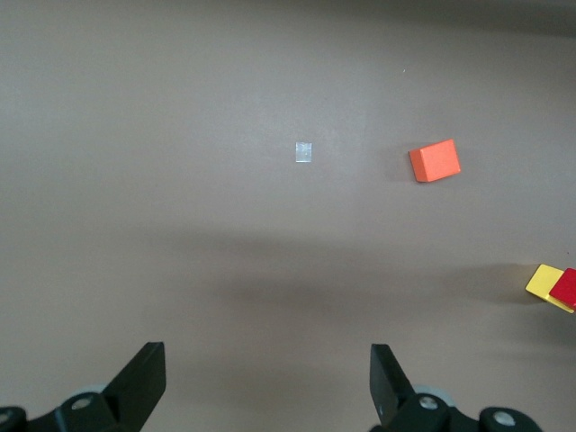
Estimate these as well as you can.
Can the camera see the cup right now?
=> no
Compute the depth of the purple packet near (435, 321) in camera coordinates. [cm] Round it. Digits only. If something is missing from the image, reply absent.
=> absent
Give an estimate of the distance between the point at (535, 258) and the point at (553, 155). [cm] Round it. Digits only.
=> 17
